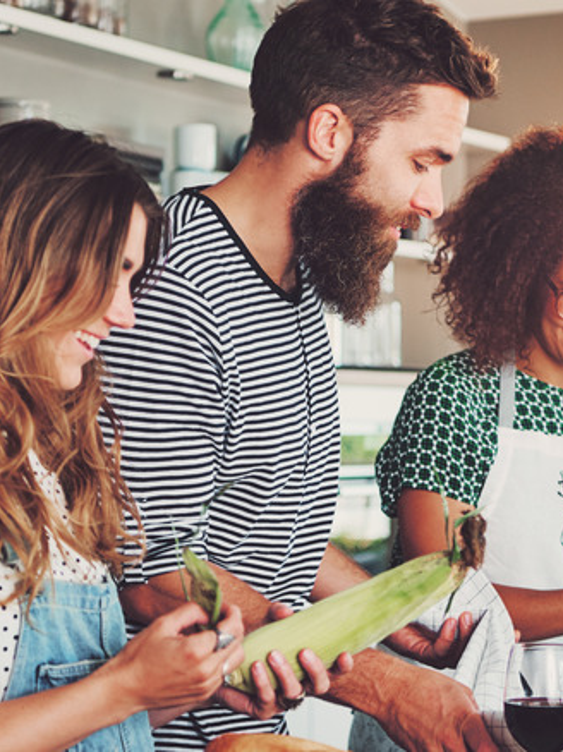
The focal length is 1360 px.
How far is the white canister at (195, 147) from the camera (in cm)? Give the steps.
Endpoints: (196, 122), (196, 170)
True size ≈ 12.5 cm
Size in pixels = 170 - 122 = 48 px
Distance = focal length * true size / size in pixels = 1360 * 12.5 / 48 = 354.2 cm
